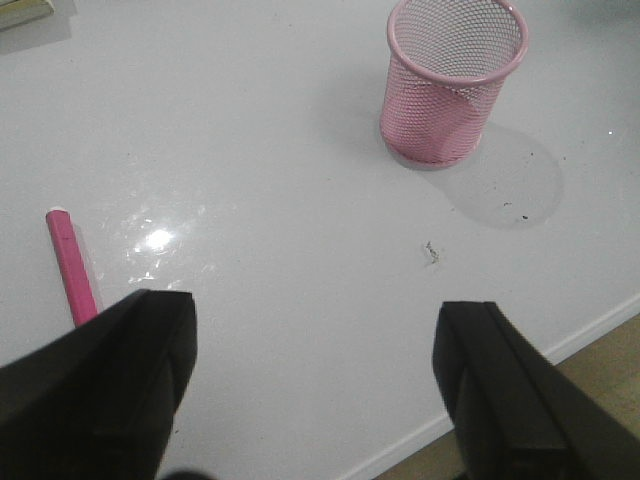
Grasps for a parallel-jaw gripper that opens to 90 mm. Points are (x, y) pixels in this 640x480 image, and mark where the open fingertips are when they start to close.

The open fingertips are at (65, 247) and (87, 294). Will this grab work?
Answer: No

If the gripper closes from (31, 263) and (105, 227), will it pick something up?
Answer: Yes

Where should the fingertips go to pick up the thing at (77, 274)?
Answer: [[48, 279], [101, 256]]

